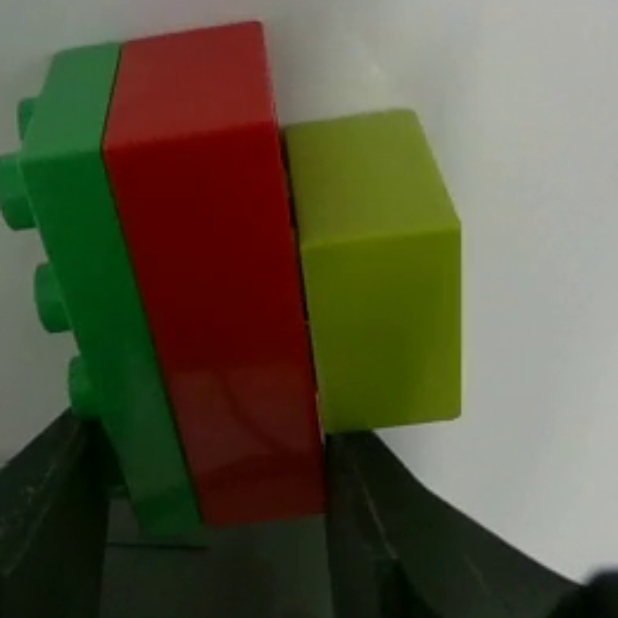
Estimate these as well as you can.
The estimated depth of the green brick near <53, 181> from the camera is 10.3 centimeters.
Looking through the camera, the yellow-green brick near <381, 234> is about 10.9 centimeters away.
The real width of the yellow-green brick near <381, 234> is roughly 1.9 centimeters.
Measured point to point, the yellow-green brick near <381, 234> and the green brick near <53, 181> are 3.8 centimeters apart.
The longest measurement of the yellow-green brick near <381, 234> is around 4.3 centimeters.
